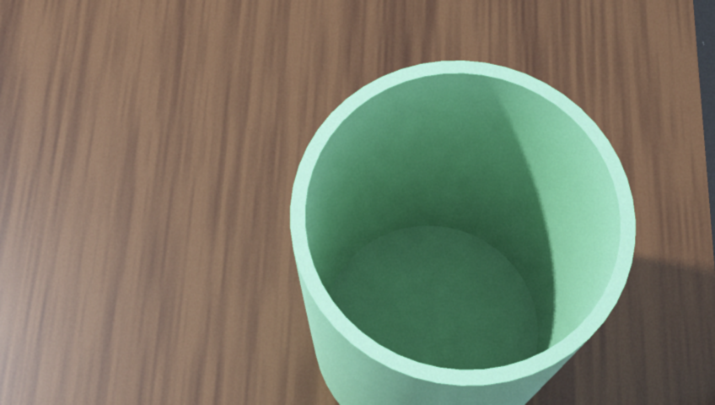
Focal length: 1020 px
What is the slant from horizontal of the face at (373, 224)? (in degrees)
about 89 degrees
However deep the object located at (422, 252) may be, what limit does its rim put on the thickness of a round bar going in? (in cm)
about 9.5 cm
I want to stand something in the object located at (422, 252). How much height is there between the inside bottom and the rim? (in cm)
about 14.3 cm
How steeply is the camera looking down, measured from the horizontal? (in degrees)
about 69 degrees
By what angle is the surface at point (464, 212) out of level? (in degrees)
about 89 degrees
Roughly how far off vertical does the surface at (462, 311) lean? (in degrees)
about 90 degrees
